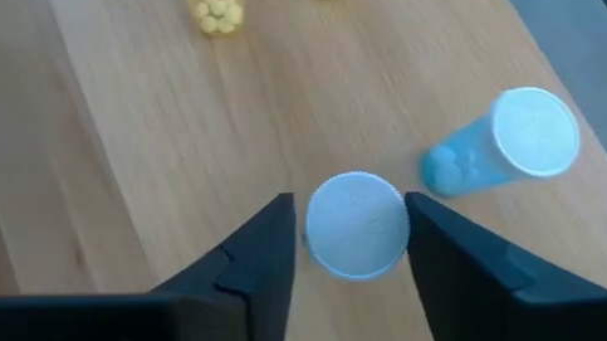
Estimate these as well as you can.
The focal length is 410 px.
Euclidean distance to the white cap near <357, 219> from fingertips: 0.7 centimetres
